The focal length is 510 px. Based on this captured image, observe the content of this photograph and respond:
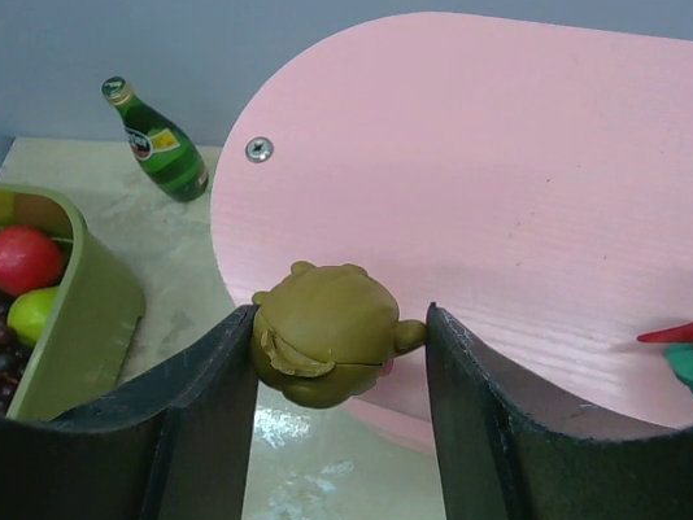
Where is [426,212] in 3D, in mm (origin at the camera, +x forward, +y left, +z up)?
(206, -32, 19)

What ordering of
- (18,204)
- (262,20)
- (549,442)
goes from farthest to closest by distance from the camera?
(18,204) > (262,20) > (549,442)

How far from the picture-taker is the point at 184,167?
609 millimetres

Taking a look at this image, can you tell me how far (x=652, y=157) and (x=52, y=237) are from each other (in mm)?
600

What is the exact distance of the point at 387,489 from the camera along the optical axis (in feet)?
1.63

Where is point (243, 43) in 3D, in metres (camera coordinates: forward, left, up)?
(0.513, 0.105, 0.220)

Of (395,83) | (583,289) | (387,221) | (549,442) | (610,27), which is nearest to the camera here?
(549,442)

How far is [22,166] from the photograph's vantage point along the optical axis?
2.401 feet

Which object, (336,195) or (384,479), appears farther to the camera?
(384,479)

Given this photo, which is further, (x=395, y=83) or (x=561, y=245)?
(x=395, y=83)

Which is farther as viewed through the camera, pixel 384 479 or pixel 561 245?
pixel 384 479

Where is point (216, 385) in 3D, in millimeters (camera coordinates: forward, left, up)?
(90, 23, -22)

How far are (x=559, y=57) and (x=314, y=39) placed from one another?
0.32m

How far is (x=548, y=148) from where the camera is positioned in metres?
0.21

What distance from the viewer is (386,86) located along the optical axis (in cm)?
23.2

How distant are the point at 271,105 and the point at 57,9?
420 mm

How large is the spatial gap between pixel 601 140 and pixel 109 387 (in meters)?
0.52

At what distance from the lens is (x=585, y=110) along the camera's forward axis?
21.0 cm

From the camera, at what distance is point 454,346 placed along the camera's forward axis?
0.353ft

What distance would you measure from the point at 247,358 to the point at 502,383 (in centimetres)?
6.0

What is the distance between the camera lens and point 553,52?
222 mm

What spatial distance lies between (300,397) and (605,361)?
0.11m

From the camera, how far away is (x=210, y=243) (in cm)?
63.4
